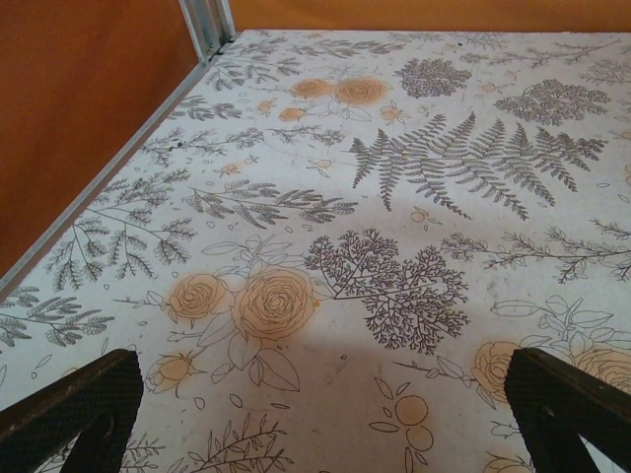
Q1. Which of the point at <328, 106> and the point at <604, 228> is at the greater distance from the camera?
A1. point at <328, 106>

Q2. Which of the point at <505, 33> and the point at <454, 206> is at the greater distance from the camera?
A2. point at <505, 33>

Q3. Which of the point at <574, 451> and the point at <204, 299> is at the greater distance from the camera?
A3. point at <204, 299>

